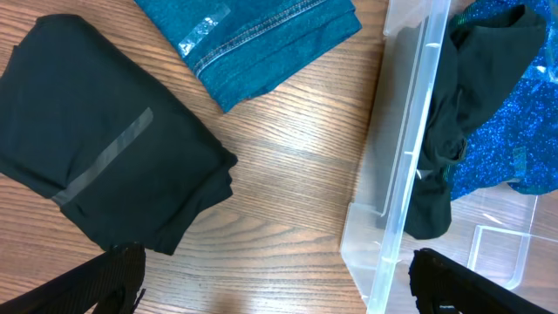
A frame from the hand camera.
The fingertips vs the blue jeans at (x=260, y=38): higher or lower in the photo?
Lower.
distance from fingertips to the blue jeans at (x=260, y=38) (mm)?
Approximately 240 mm.
